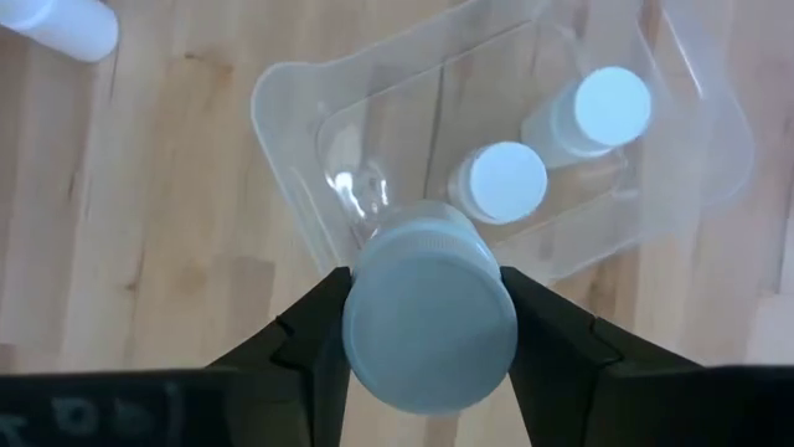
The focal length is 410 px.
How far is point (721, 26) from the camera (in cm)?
25.6
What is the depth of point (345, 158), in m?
0.26
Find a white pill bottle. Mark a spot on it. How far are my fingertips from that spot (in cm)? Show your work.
Where the fingertips would meet: pixel (434, 291), depth ≈ 10.9 cm
White pill bottle: pixel (428, 312), depth ≈ 8.2 cm
Forward = object depth - fingertip depth = 8.2 - 10.9 = -2.7 cm
Right of the fingertips ≈ -0.4 cm
Down from the fingertips ≈ 0.0 cm
Straight-line distance = √(forward² + right² + down²) = √((-2.7)² + (-0.4)² + 0.0²) = 2.7 cm
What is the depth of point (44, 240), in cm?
26.7
